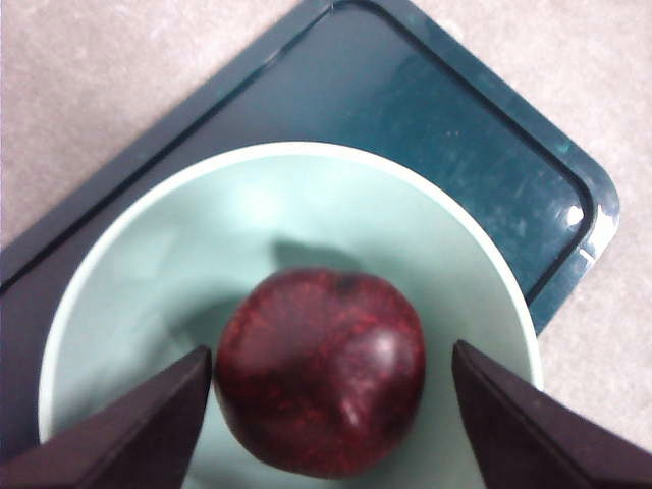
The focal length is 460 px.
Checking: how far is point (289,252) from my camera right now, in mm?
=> 166 millimetres
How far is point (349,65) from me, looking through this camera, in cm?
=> 20.1 centimetres
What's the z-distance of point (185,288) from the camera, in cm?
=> 15.0 centimetres
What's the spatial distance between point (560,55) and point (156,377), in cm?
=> 22.1 centimetres
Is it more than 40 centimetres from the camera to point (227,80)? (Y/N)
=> N
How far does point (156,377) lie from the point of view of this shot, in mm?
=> 102 millimetres
